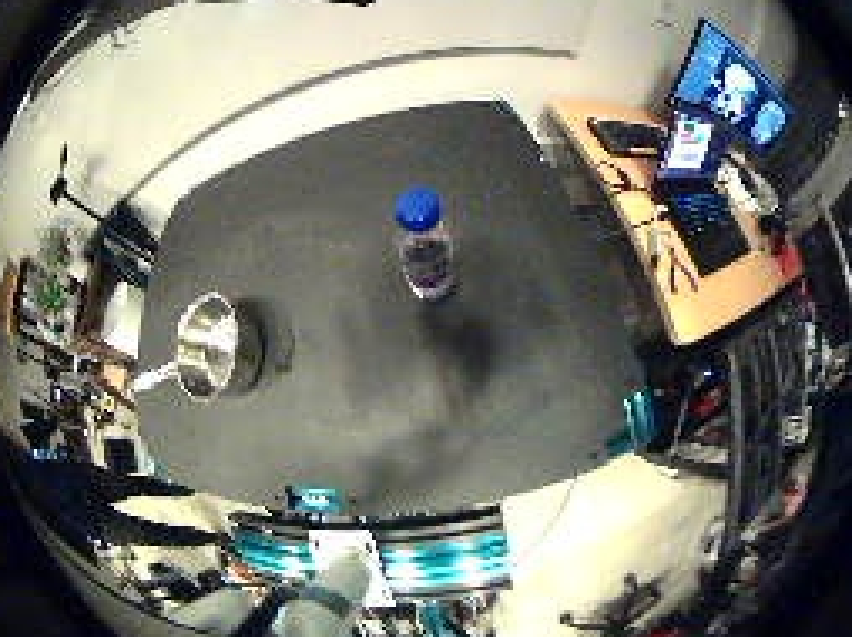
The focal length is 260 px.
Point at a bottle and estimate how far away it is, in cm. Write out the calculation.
Location: (424, 243)
Endpoints: (397, 247), (451, 242)
Span in pixels = sqrt((451 - 397)^2 + (247 - 242)^2) = 54 px
Physical span ≈ 5.6 cm
Distance from the camera = focal length * physical span / span in pixels = 260 * 5.6 / 54 = 27.0 cm
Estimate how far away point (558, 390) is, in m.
0.331
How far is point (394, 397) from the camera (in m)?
0.352
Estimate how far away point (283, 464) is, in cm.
31.9
